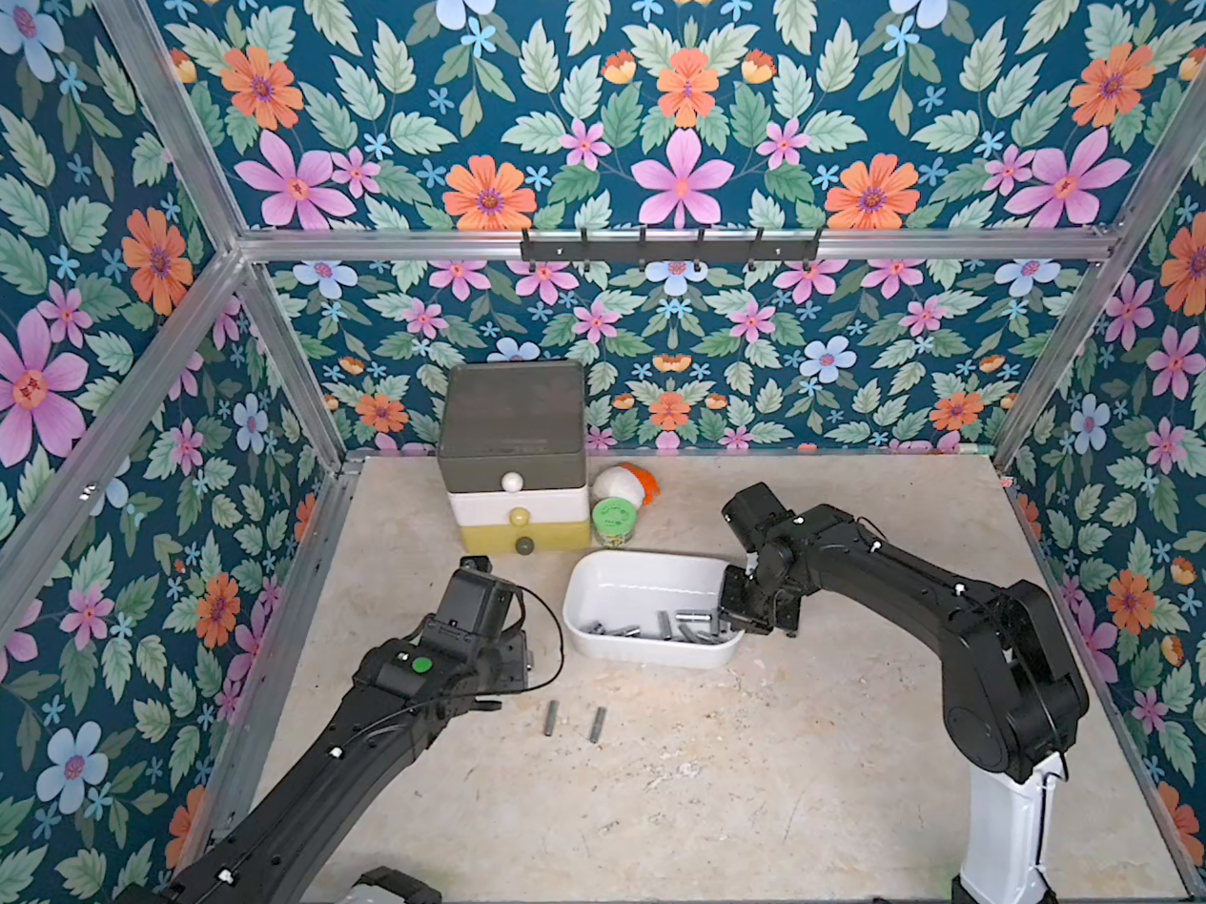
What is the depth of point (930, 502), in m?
1.17
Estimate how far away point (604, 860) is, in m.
0.82
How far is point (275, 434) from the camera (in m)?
1.11
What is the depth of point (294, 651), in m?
1.00
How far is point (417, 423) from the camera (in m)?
1.22
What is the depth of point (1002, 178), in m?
0.90
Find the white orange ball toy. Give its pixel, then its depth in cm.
(627, 482), 110.9 cm
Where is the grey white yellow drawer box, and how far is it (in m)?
(513, 451), 0.942 m
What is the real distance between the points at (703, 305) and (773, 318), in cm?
11.2
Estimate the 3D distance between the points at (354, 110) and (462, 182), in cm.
14.2
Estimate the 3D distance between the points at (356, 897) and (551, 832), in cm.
26.4
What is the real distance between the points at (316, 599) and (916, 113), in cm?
103.6
